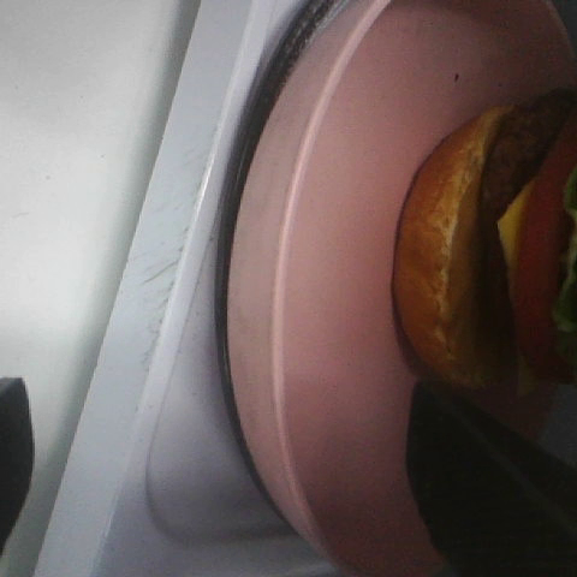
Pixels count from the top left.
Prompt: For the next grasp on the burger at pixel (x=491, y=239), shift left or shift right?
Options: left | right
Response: right

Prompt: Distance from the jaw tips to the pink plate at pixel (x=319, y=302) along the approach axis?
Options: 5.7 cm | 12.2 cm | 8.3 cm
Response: 8.3 cm

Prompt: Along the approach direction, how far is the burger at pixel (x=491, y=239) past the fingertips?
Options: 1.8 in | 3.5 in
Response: 3.5 in

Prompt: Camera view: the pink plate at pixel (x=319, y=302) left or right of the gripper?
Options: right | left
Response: right

